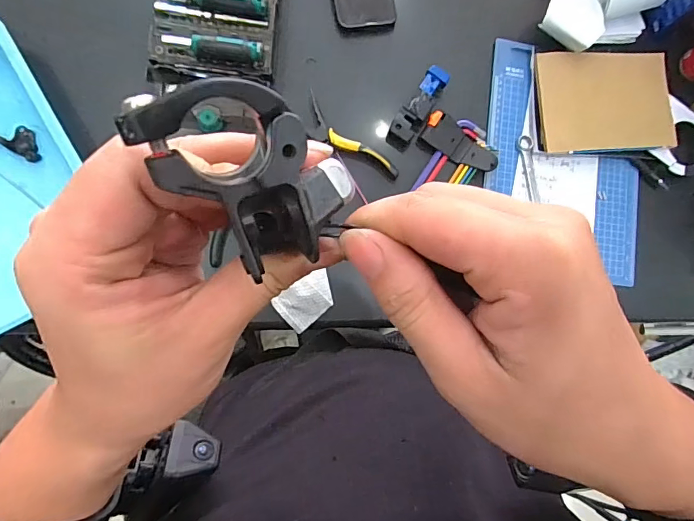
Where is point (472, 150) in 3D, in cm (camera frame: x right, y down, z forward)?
(16.4, -14.4, 54.9)

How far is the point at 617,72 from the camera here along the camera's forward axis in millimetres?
529

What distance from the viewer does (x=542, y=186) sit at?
55.8 centimetres

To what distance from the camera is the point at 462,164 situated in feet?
1.80

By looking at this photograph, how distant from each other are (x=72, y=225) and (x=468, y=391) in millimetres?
124

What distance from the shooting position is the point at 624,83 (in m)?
0.54

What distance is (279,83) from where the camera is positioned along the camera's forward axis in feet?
1.82

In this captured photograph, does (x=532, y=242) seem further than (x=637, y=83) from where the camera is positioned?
No

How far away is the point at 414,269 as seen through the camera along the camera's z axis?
13.8 centimetres

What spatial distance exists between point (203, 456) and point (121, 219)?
0.17 m

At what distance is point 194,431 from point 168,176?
186 mm

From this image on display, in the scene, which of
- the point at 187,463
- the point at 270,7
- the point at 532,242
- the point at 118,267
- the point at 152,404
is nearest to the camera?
the point at 532,242

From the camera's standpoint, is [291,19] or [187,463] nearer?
[187,463]

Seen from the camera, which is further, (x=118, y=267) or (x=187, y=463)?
(x=187, y=463)

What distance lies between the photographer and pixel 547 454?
0.13 metres

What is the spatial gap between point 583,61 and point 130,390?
621 mm

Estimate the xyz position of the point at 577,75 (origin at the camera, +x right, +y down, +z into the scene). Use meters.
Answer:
(0.302, -0.242, 0.537)

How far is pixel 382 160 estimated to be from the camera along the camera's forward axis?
53.6 cm

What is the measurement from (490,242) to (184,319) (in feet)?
0.35

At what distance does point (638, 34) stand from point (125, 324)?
732 mm

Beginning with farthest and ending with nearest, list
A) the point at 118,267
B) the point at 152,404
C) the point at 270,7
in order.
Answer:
1. the point at 270,7
2. the point at 152,404
3. the point at 118,267

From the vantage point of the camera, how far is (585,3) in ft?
1.73

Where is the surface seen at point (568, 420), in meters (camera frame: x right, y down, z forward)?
(0.067, 0.048, 0.124)
